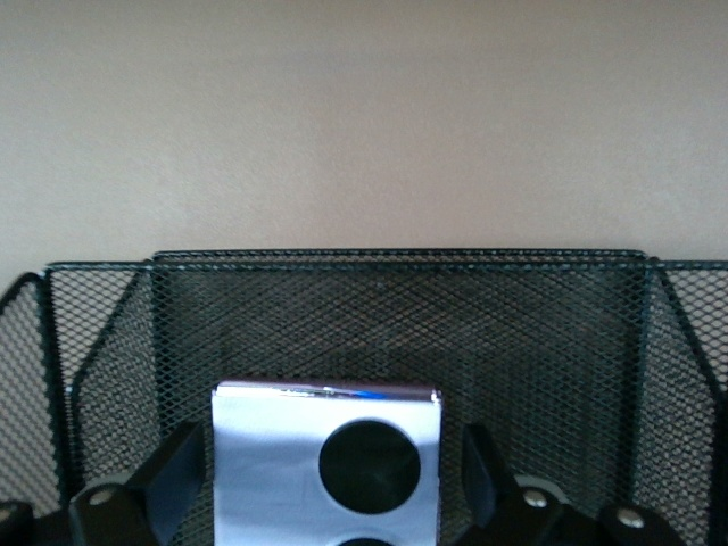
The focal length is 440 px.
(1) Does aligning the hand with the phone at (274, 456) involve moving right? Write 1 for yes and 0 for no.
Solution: 0
